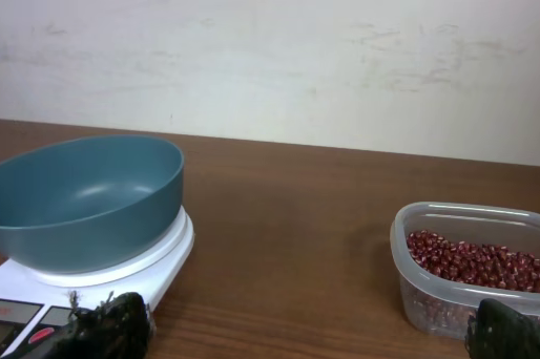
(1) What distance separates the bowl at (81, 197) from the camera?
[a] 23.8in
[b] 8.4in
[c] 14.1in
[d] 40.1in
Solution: c
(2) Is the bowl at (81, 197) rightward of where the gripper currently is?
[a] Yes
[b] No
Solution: b
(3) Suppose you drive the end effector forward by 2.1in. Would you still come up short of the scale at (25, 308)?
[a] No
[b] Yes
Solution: b
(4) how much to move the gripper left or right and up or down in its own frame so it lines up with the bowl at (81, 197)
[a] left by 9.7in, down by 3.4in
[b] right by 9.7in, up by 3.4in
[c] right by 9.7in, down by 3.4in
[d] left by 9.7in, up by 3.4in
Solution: a
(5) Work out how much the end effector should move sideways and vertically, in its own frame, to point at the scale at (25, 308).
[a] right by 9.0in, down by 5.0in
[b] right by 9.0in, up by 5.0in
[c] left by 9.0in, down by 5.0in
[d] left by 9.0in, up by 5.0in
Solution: c
